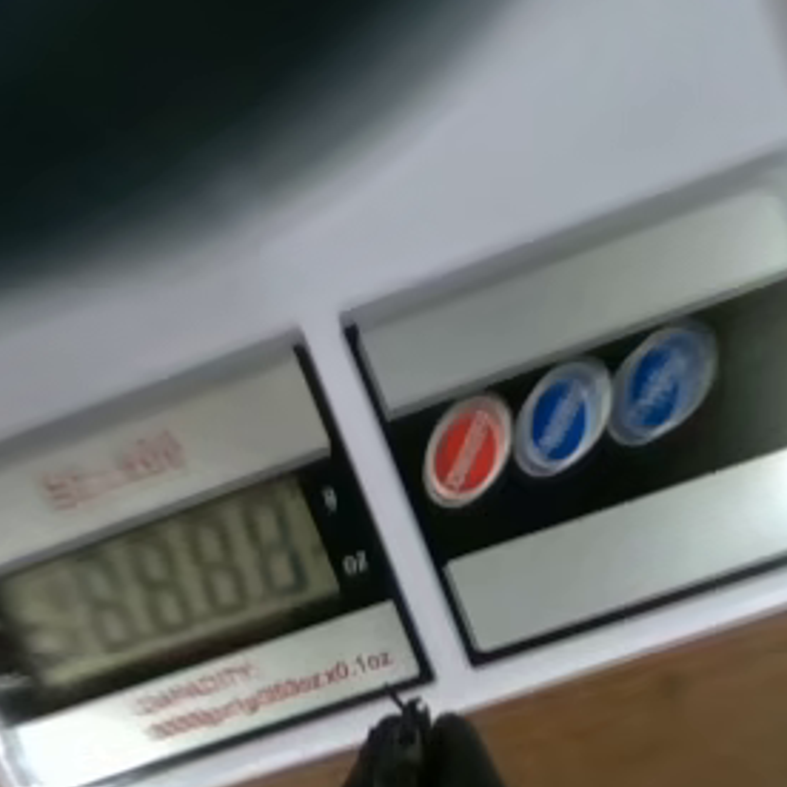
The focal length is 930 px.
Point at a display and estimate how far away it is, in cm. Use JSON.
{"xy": [223, 566], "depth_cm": 13.8}
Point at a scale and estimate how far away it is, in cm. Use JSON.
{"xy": [426, 431], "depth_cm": 13.3}
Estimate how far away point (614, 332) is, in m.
0.13
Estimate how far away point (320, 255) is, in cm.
13.0
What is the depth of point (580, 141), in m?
0.12
